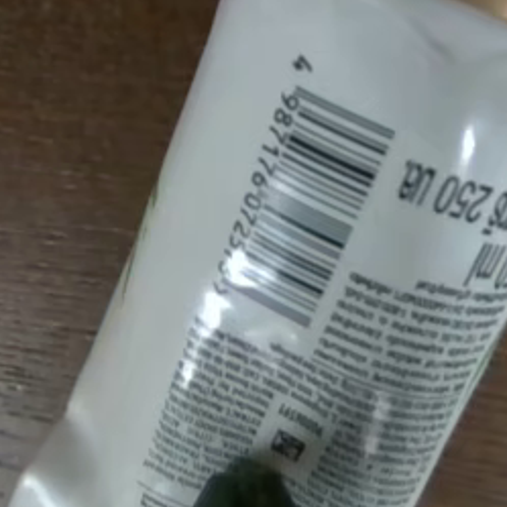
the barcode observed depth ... 7.7 cm
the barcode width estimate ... 1.1 cm
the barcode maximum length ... 2.6 cm
